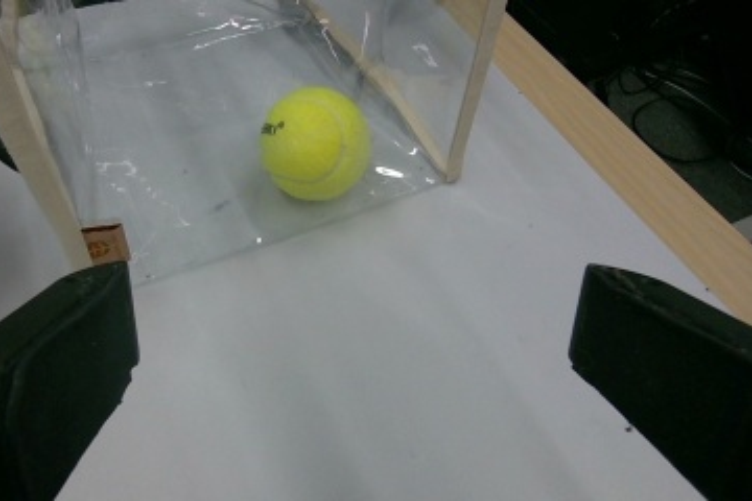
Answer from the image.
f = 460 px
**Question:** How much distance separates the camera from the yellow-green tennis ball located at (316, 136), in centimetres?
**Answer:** 24.7 cm.

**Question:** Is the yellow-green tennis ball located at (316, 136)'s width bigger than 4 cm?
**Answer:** Yes.

